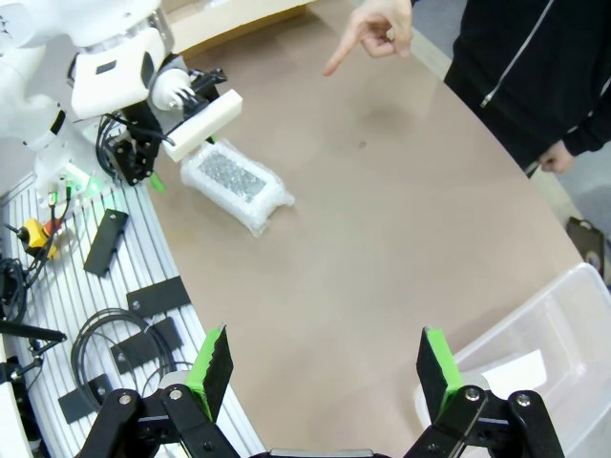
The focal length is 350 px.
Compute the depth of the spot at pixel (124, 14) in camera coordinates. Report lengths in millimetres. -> 212 mm
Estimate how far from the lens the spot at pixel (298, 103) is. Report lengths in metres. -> 0.616 m
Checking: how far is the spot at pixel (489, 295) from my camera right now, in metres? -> 0.441 m
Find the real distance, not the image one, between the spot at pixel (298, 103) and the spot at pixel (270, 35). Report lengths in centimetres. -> 24.0 cm
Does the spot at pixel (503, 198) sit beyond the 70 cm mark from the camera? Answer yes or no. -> no
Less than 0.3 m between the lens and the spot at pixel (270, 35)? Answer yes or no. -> no
